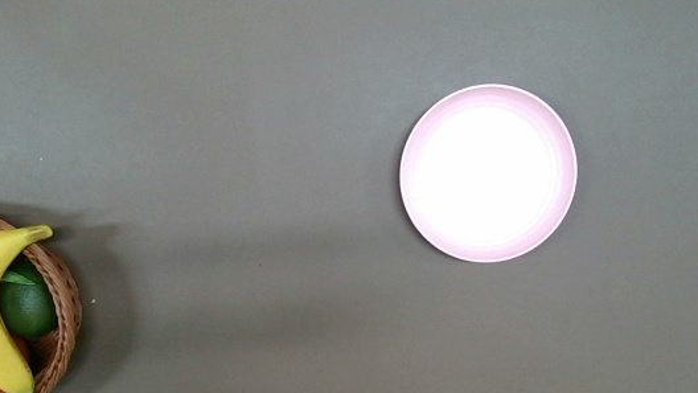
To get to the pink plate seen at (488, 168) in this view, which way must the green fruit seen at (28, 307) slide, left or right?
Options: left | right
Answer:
right
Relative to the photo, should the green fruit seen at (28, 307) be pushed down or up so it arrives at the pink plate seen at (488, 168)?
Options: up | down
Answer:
up
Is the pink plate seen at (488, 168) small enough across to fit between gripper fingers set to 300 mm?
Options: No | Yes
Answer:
Yes
